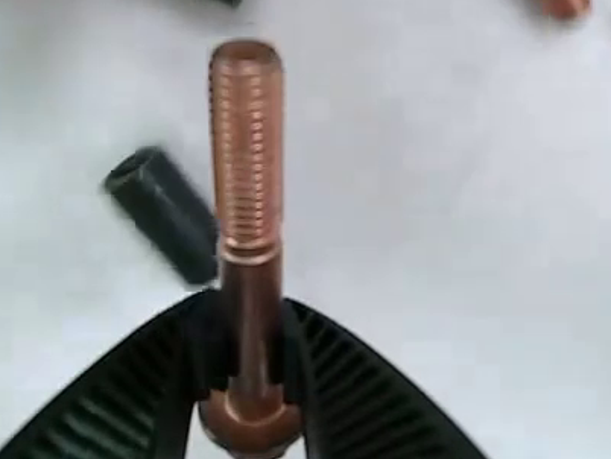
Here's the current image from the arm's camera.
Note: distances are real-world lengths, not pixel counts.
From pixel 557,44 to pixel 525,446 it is 12.9 cm.
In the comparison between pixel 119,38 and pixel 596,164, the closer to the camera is pixel 119,38.
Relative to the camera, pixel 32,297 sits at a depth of 18.3 cm.
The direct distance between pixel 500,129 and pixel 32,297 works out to 12.9 cm.
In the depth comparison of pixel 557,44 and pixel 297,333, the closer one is pixel 297,333.
